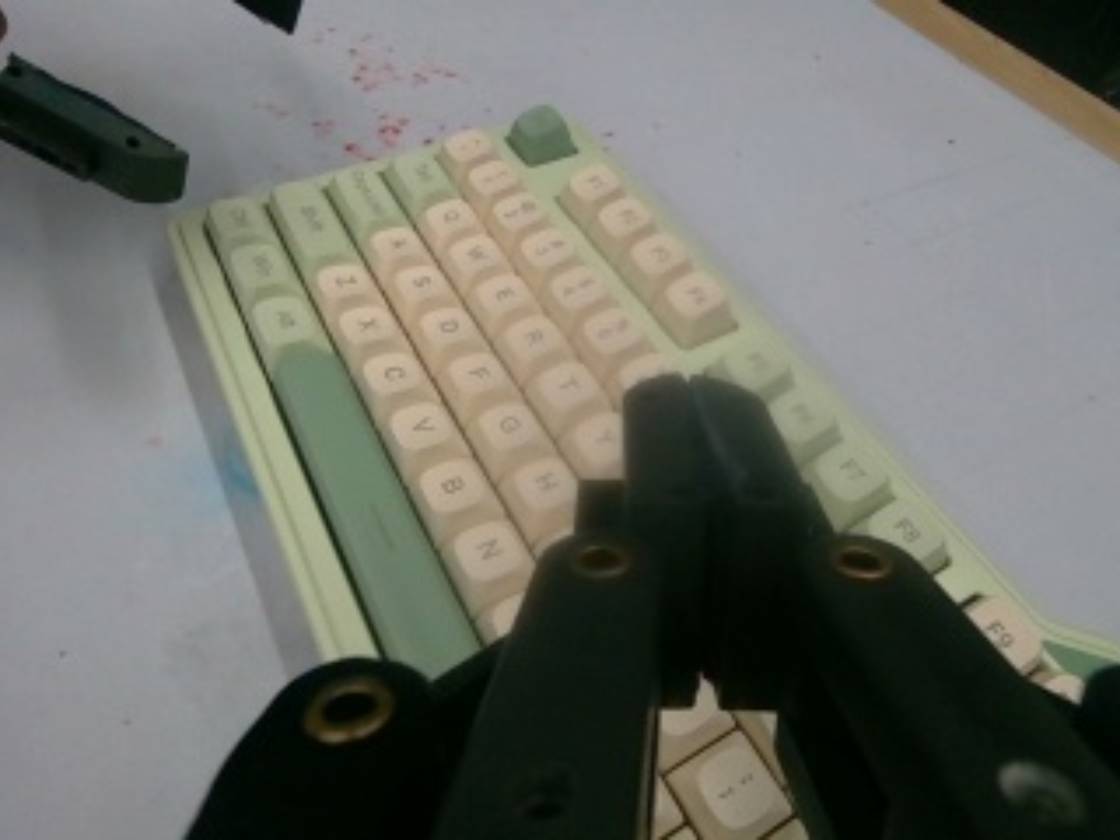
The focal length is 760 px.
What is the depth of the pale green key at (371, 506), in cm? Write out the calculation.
Actual size ≈ 1.7 cm
Opposite edges: (330, 526), (403, 492)
Apparent size = √((403 - 330)² + (526 - 492)²) = 81 px
Depth = focal length · actual size / apparent size = 760 · 1.7 / 81 = 16.0 cm
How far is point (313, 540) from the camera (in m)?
0.171
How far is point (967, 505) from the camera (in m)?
0.228
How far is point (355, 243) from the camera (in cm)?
23.0
